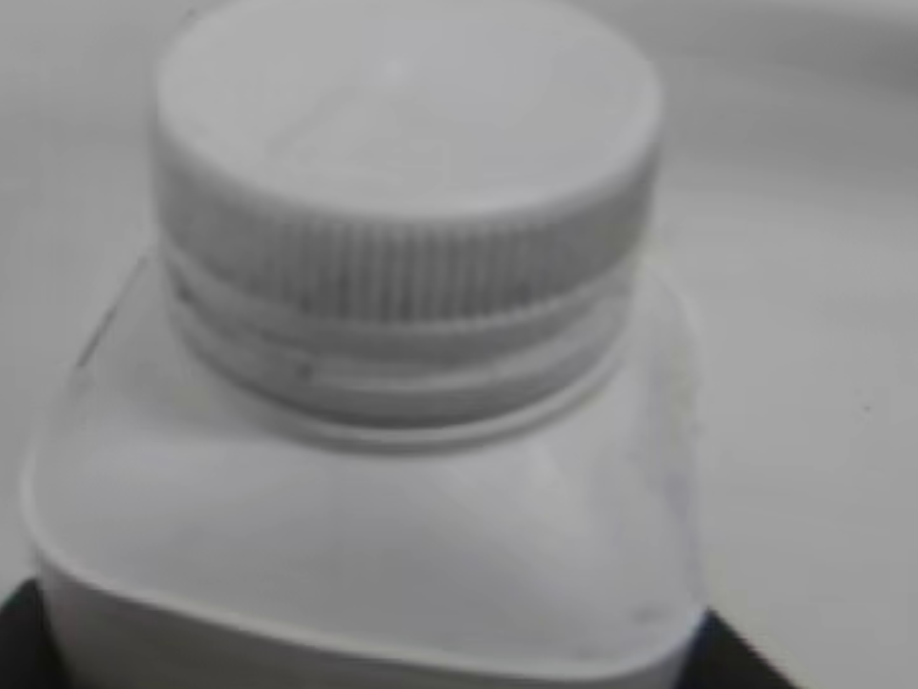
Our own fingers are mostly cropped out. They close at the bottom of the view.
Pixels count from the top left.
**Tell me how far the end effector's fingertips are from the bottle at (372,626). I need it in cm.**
That's about 3.1 cm.

